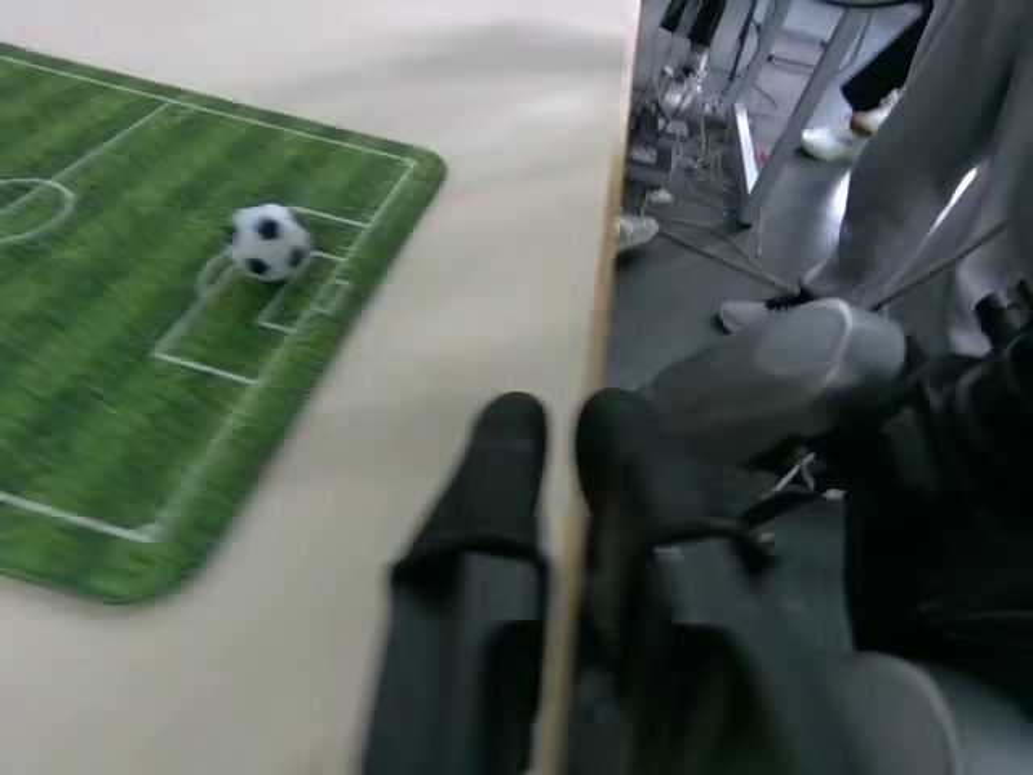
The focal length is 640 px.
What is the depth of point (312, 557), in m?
0.14
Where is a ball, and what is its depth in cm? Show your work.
Position in the image: (268, 242)
Opposite edges: (231, 242), (312, 242)
Size in pixels = 312 - 231 = 81 px
Physical size ≈ 2.4 cm
Distance from the camera = focal length × physical size / size in pixels = 640 × 2.4 / 81 = 19.0 cm
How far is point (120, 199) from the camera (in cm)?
21.7
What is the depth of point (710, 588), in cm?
7.1
